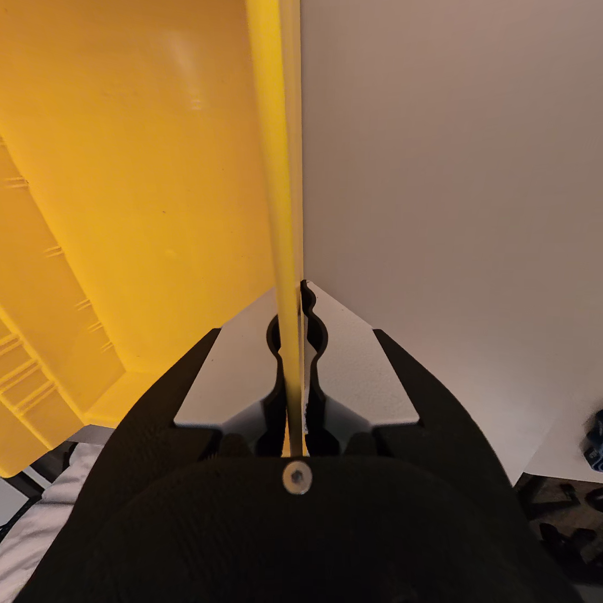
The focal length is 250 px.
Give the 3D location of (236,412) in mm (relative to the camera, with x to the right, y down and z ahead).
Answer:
(-17, 29, 66)

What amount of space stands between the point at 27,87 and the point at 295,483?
9.18 inches

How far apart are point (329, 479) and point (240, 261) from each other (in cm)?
14.7

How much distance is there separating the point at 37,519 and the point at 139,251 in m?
0.601

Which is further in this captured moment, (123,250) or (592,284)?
(123,250)

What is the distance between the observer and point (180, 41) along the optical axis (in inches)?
4.80

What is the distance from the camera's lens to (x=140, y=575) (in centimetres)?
3.9

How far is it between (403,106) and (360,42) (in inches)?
1.28

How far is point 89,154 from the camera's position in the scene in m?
0.153

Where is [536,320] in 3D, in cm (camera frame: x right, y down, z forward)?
(15.2, 1.2, 16.3)

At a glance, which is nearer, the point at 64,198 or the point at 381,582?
the point at 381,582

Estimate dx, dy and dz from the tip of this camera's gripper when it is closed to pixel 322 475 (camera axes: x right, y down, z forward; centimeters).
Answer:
(0.6, 4.8, -10.3)

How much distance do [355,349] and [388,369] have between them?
1.2cm

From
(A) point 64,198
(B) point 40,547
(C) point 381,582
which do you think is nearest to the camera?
(C) point 381,582

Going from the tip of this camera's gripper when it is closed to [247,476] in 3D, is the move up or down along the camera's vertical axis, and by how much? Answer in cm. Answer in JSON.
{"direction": "down", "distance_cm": 4.8}

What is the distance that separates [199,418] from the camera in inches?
2.57

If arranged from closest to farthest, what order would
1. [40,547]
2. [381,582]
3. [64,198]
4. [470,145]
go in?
1. [381,582]
2. [470,145]
3. [64,198]
4. [40,547]

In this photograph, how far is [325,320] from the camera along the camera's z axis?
0.099 meters

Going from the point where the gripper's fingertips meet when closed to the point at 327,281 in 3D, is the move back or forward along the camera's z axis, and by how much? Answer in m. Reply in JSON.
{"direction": "forward", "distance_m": 0.021}

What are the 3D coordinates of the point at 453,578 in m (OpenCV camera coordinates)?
(0.023, 0.042, 0.039)

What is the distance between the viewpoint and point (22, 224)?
0.166 meters

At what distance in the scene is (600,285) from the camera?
146 millimetres

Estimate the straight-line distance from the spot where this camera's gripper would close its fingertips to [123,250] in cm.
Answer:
13.3

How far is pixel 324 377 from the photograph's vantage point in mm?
76

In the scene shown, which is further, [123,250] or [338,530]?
[123,250]

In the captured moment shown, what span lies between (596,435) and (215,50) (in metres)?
0.417

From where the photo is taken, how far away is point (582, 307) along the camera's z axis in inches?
6.07
